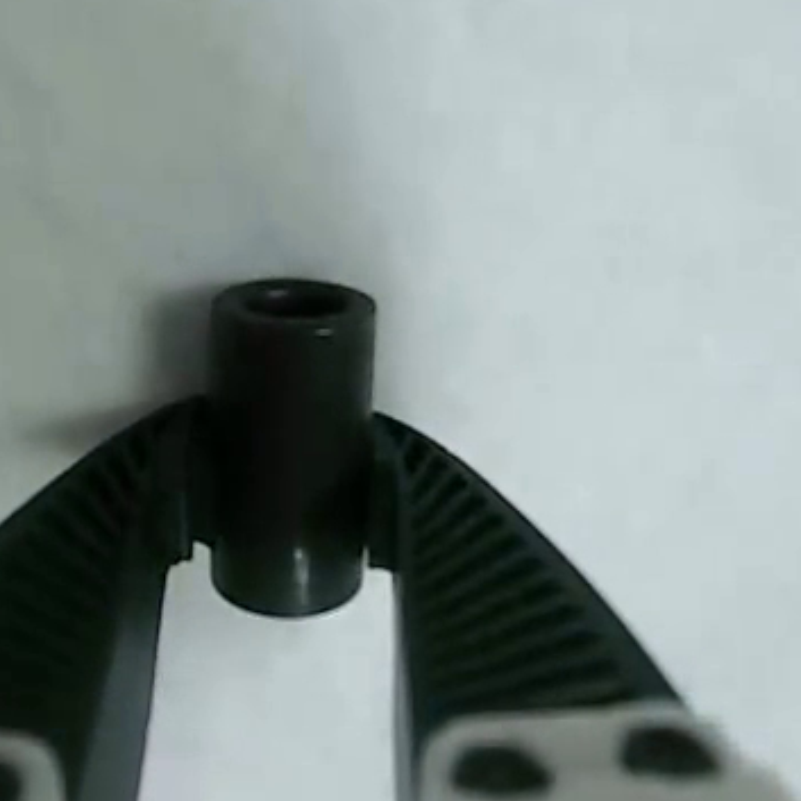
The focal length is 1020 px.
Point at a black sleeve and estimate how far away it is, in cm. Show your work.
Position in the image: (291, 416)
Opposite edges: (284, 615), (294, 280)
Size in the image = √((294 - 284)² + (615 - 280)²) = 335 px
Actual size ≈ 4.1 cm
Depth = focal length × actual size / size in the image = 1020 × 4.1 / 335 = 12.5 cm
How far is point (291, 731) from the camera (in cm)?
15.9
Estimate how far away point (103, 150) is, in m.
0.126
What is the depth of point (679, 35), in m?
0.120
